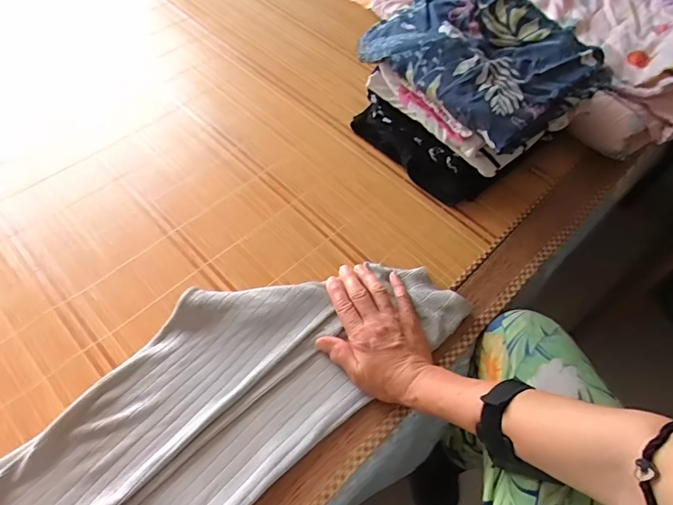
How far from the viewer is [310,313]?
53.8 centimetres

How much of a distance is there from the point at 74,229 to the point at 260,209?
24.7 cm

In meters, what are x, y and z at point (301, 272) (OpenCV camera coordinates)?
(-0.046, 0.026, 0.584)

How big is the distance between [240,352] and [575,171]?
0.535 m

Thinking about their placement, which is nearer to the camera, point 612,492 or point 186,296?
point 612,492

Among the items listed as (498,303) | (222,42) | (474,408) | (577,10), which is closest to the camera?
(474,408)

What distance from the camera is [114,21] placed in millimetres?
895

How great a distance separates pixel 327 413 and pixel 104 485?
8.86 inches

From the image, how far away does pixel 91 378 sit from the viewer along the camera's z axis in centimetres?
49.9

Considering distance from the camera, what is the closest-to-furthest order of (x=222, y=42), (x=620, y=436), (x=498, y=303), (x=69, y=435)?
1. (x=620, y=436)
2. (x=69, y=435)
3. (x=498, y=303)
4. (x=222, y=42)

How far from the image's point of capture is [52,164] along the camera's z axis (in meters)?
0.668

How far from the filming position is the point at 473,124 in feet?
1.723

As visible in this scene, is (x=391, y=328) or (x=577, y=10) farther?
(x=577, y=10)

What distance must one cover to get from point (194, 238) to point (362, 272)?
22.7cm

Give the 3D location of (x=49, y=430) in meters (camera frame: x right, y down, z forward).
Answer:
(-0.281, 0.174, 0.446)

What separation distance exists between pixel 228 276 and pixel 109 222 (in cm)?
19.0

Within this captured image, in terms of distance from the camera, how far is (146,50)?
83.5 cm

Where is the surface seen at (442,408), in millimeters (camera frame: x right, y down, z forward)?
(101, 150, 433)

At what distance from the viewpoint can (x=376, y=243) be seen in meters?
0.611

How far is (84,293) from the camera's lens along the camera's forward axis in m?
0.555

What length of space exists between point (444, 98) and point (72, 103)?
0.611 meters

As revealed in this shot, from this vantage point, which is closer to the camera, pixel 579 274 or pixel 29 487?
pixel 29 487

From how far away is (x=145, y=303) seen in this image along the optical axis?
0.551 meters
